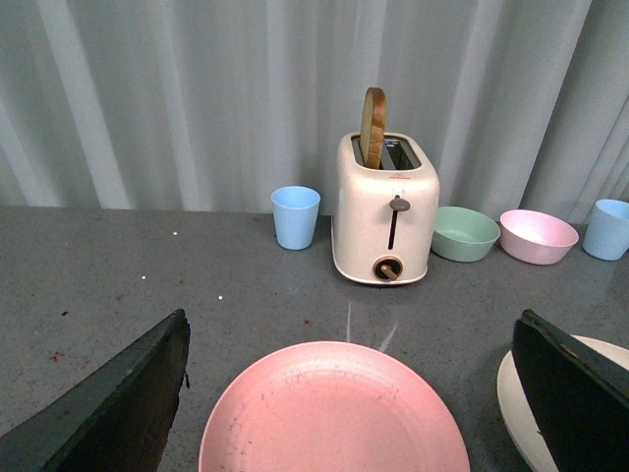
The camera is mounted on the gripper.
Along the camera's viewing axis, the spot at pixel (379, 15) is 22.3 inches out.
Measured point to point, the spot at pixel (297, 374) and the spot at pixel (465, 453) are 7.0 inches apart.
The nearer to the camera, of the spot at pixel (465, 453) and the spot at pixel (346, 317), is the spot at pixel (465, 453).
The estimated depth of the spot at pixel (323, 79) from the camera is 25.5 inches.
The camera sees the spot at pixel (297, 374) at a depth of 16.6 inches.
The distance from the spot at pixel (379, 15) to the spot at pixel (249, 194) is 14.6 inches.
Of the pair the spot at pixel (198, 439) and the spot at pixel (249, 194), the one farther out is the spot at pixel (249, 194).
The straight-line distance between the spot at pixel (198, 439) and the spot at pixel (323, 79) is 21.6 inches.
